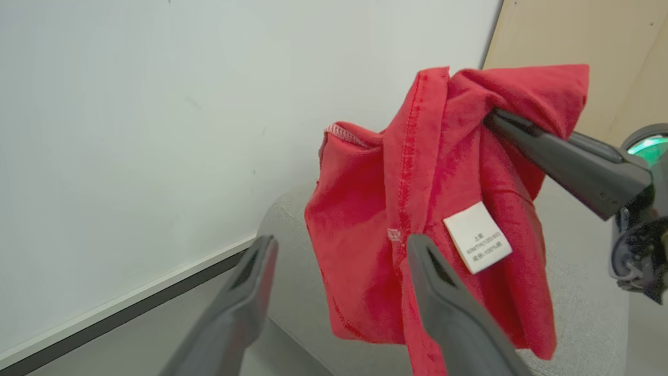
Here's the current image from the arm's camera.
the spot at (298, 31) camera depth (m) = 0.742
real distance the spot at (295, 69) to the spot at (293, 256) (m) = 0.475
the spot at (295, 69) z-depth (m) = 0.776
